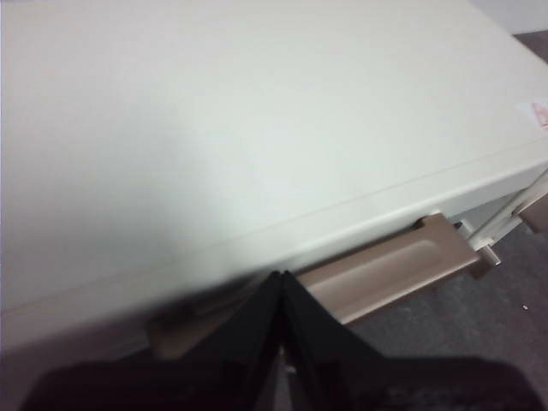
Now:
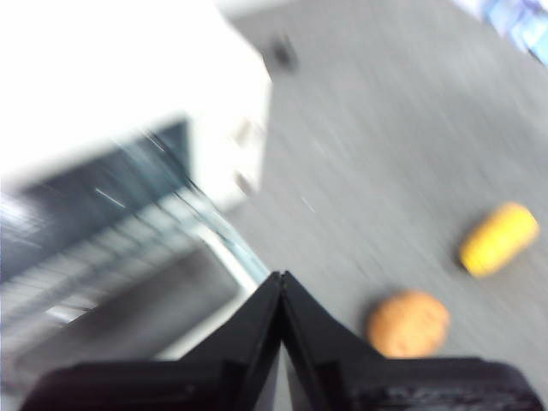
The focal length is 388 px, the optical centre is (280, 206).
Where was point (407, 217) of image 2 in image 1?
out of view
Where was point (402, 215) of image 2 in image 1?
out of view
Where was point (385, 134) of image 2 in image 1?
out of view
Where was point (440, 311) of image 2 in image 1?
out of view
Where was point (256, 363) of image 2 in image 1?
on the gripper
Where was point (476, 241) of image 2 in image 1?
out of view
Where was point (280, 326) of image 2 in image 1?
on the gripper
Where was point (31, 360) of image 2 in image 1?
out of view
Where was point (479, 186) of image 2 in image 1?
out of view
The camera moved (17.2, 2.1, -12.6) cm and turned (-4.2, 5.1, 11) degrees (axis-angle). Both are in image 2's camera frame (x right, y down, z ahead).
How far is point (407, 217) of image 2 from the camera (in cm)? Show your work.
Match in image 1: out of view, so can't triangulate
Depth by eye ≈ 54.9 cm
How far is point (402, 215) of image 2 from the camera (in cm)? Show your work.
Match in image 1: out of view, so can't triangulate
Depth by eye ≈ 54.9 cm
